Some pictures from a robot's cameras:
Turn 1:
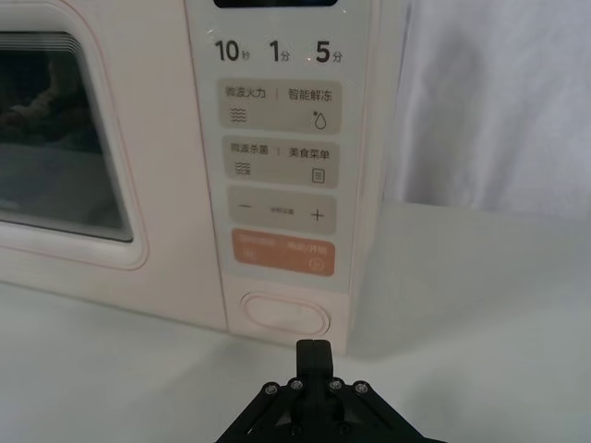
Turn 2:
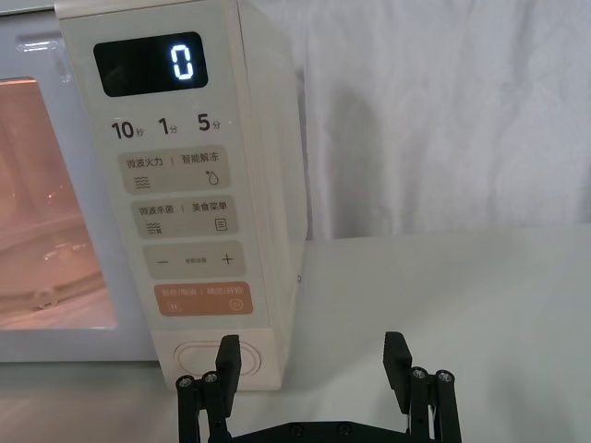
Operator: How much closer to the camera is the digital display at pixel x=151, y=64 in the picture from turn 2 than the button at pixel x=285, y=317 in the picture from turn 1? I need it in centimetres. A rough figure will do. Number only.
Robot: 6
